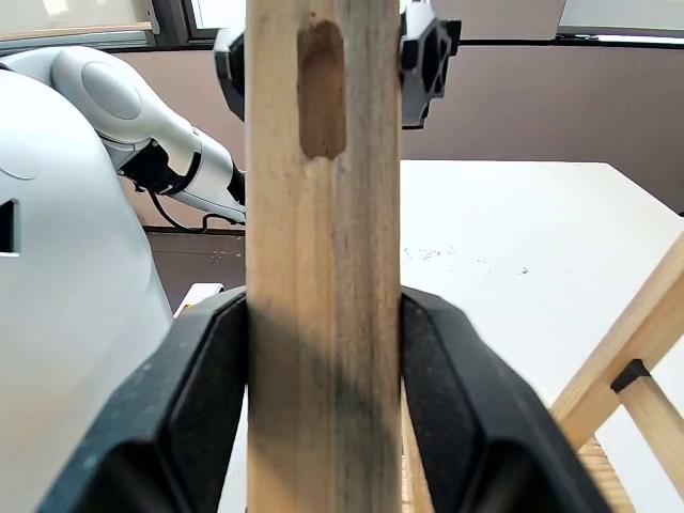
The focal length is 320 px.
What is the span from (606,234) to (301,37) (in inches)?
26.92

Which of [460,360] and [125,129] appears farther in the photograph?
[125,129]

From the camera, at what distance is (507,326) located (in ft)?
1.380

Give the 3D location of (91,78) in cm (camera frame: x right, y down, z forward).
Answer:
(-20.4, -16.4, 26.8)

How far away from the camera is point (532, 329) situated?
414mm

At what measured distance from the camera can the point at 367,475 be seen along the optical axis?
80mm

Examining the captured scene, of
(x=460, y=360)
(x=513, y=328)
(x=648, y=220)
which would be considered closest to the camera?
(x=460, y=360)

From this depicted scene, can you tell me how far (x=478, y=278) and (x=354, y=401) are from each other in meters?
0.465

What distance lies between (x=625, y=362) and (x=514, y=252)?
0.375 meters

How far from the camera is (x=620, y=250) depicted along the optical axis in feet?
1.744

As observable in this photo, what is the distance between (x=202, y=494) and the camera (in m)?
0.064

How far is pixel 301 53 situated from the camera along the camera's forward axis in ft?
0.268

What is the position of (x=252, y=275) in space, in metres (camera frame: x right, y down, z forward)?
(-0.022, 0.000, 0.085)

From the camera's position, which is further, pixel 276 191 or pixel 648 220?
pixel 648 220

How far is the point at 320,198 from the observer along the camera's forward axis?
0.082 meters

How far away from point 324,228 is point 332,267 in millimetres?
10

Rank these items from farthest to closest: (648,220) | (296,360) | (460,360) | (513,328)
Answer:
(648,220) > (513,328) > (296,360) > (460,360)

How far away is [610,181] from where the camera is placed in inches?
28.33

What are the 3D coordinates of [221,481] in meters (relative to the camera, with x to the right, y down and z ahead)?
(-0.026, 0.046, 0.072)

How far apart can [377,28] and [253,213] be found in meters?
0.057

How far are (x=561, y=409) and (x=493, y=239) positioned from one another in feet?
1.284

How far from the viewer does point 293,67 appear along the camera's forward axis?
8.2 centimetres

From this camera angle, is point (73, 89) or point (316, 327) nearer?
point (316, 327)
